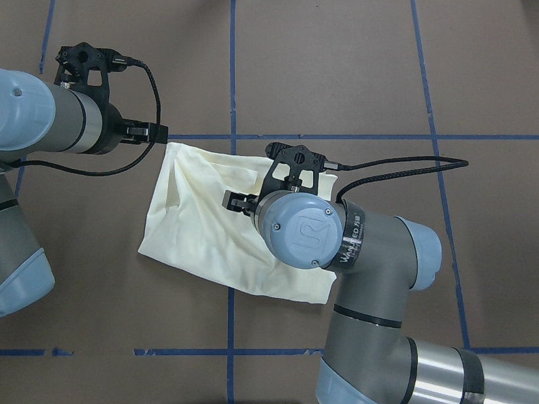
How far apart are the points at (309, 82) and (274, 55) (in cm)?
10.2
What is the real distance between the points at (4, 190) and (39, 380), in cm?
40.1
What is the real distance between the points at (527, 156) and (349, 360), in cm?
65.9
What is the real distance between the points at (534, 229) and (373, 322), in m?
0.543
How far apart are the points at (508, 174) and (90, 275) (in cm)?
80.1
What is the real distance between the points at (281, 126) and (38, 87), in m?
0.537
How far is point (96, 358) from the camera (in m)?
0.754
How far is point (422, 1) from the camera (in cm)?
102.5
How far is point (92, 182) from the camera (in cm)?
86.2
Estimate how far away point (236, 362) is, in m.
0.752
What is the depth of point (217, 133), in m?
0.902
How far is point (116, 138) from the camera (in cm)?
60.6
